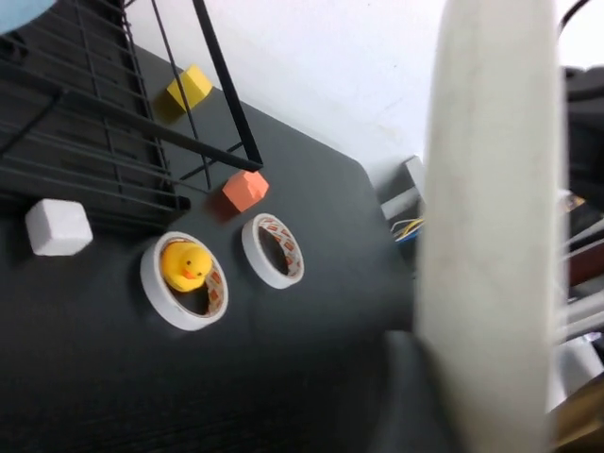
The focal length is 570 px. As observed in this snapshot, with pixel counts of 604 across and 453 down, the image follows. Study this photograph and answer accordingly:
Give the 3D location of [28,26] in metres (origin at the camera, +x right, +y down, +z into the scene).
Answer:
(-0.250, -0.193, 0.533)

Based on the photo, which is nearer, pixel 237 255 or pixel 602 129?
pixel 602 129

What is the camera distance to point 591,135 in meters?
0.246

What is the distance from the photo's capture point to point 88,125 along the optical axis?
0.522 metres

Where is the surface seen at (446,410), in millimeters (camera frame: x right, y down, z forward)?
(21, 25, 83)

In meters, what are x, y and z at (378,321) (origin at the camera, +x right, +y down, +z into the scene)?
(0.123, 0.133, 0.868)

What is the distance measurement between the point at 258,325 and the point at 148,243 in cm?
15.3

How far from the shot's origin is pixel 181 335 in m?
0.513

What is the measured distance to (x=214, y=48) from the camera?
1.860 feet

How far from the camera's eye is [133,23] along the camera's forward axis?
0.691 m

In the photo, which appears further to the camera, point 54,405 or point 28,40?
point 28,40

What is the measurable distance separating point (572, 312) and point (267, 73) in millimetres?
868

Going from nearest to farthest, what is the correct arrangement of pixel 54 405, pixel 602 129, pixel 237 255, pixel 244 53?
pixel 602 129 < pixel 54 405 < pixel 237 255 < pixel 244 53

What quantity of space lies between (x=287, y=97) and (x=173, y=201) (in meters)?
0.416

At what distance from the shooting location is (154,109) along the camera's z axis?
650 mm

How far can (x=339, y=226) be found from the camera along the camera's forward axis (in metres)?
0.920

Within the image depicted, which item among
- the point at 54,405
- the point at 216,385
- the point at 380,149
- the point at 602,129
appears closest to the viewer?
the point at 602,129

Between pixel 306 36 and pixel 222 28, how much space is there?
0.422ft

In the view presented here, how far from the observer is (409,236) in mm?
1187

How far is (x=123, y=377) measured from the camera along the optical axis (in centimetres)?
44.1

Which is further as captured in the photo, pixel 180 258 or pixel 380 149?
pixel 380 149

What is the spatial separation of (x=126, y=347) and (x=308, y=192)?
1.574 feet

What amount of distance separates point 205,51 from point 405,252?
0.563 meters
